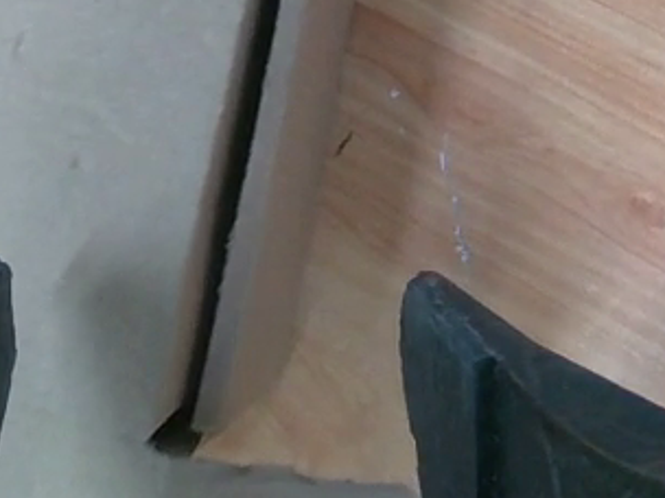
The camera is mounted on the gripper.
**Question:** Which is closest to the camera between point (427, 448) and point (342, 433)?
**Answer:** point (427, 448)

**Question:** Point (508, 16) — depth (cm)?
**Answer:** 22.1cm

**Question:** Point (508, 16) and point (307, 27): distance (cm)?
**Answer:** 6.7cm

